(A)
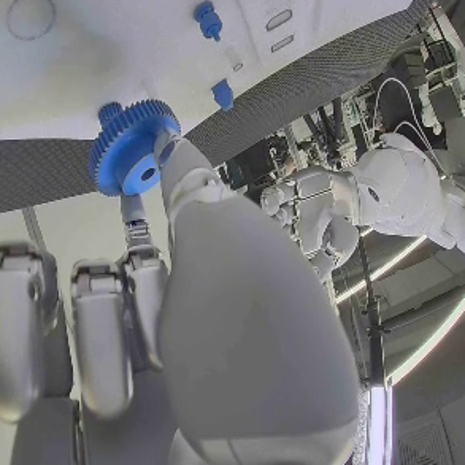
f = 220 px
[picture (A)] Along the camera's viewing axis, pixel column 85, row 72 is 4 in out.
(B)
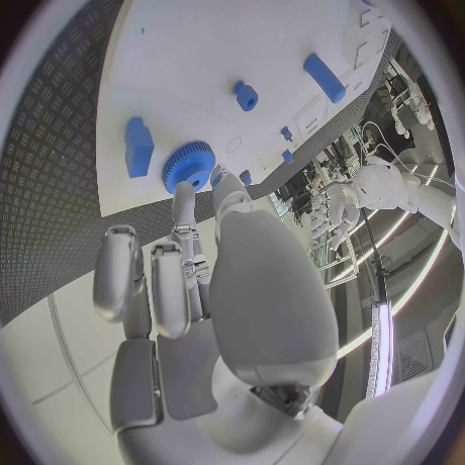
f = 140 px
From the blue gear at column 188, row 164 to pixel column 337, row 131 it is 23 in.
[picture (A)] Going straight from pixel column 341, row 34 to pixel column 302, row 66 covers 3 in.
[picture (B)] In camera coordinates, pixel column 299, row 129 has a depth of 8 in.
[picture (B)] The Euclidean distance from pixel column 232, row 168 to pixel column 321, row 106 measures 7 in.
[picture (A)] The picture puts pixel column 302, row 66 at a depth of 11 in.
